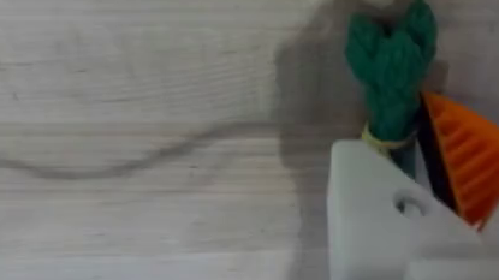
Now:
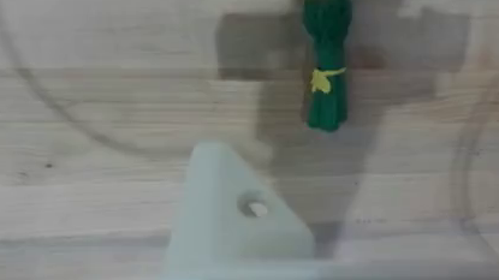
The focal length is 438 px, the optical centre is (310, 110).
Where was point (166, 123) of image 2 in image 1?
[117, 189]
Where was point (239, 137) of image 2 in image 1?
[232, 207]
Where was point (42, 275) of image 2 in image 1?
out of view
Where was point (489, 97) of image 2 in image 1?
out of view
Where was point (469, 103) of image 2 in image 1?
out of view
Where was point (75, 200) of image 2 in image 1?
out of view
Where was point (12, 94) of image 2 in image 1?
out of view
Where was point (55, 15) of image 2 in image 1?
out of view
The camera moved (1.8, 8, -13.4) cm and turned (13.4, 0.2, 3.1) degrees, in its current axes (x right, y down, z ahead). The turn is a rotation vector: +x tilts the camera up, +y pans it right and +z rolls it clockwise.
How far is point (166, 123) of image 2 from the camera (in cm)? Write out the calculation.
Same point in image 1: (117, 189)
Lens distortion: small
With the camera's turn undone = (117, 189) rotated by (-13.4, -0.2, -3.1) degrees = (108, 313)
Parallax in y = 313 - 123 = 190 px
Pixels from centre = 313 - 110 = 203 px
Depth = (focal length × move down - pixels from centre × move ahead) / parallax = (438 × 8 - 203 × (-13.4)) / 190 = (3504 - (-2720.2)) / 190 = 6224.2 / 190 = 32.8 cm
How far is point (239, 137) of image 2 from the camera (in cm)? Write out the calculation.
Same point in image 1: (232, 207)
Lens distortion: small
With the camera's turn undone = (232, 207) rotated by (-13.4, -0.2, -3.1) degrees = (232, 327)
Parallax in y = 327 - 137 = 190 px
Pixels from centre = 327 - 110 = 217 px
Depth = (focal length × move down - pixels from centre × move ahead) / parallax = (438 × 8 - 217 × (-13.4)) / 190 = (3504 - (-2907.8)) / 190 = 6411.8 / 190 = 33.7 cm
